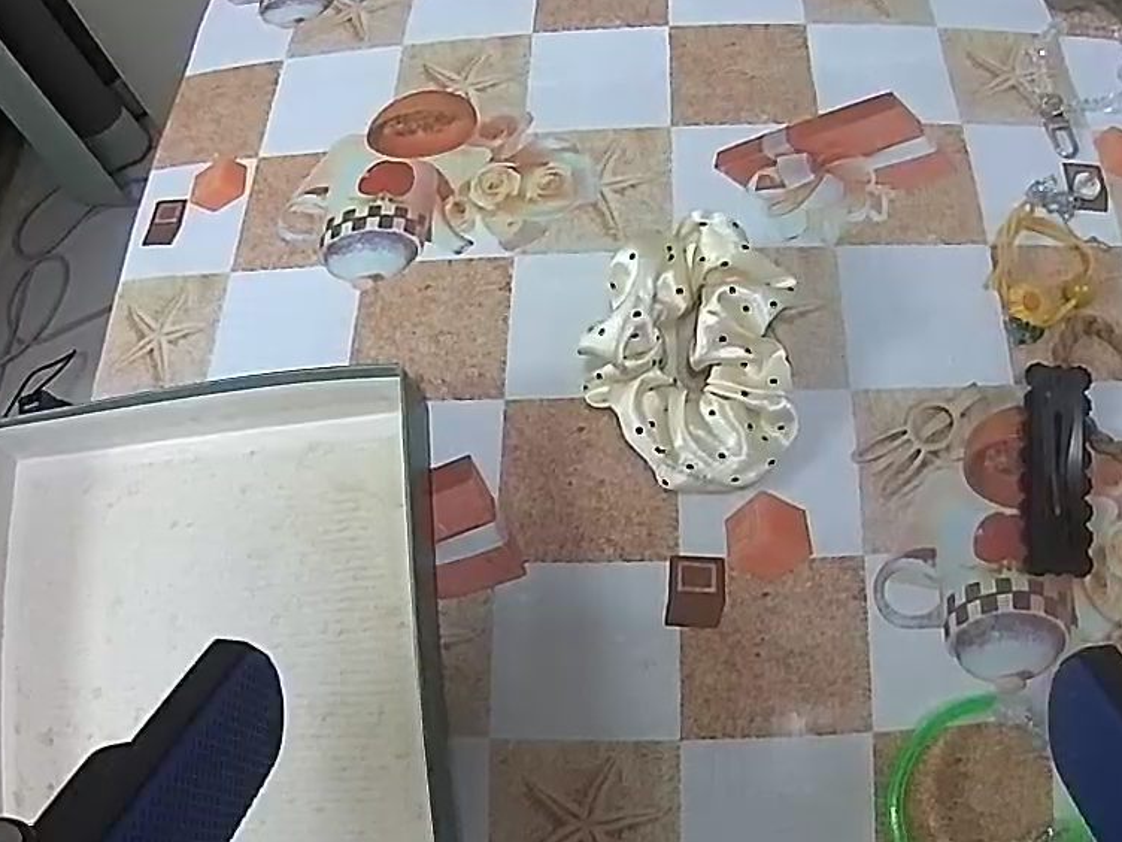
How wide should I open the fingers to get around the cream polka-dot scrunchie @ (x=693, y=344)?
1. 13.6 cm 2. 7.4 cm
2
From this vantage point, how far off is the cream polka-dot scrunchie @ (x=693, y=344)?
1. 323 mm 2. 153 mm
1
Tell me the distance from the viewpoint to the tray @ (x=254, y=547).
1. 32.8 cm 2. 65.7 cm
1
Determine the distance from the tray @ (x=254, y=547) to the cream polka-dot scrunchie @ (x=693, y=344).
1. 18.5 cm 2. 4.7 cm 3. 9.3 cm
1
